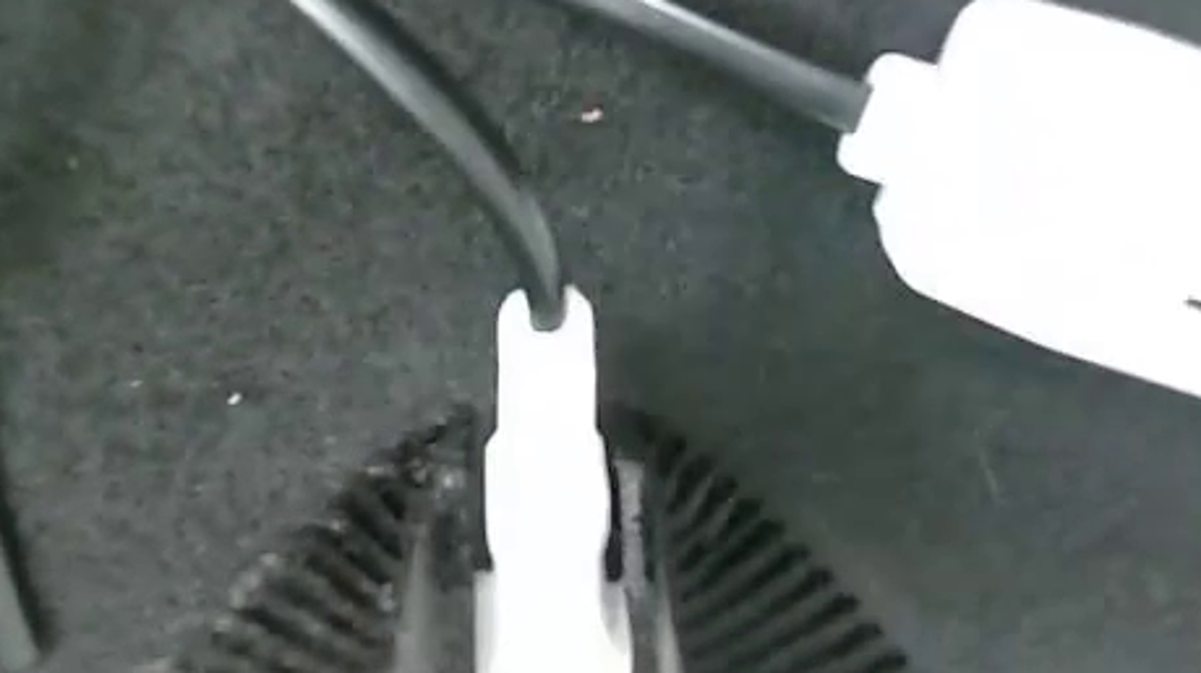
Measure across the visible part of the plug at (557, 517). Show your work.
Physical span ≈ 1.3 cm
Opposite edges: (484, 517), (612, 517)
Apparent span = 612 − 484 = 128 px
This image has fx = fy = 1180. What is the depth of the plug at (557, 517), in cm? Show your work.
Depth = focal length × physical span ÷ apparent span = 1180 × 1.3 ÷ 128 = 12.0 cm
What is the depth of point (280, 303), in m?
0.133
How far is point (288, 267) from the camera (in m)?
0.131
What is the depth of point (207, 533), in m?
0.146
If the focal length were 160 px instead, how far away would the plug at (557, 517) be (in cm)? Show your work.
Depth = focal length × physical span ÷ apparent span = 160 × 1.3 ÷ 128 = 1.6 cm
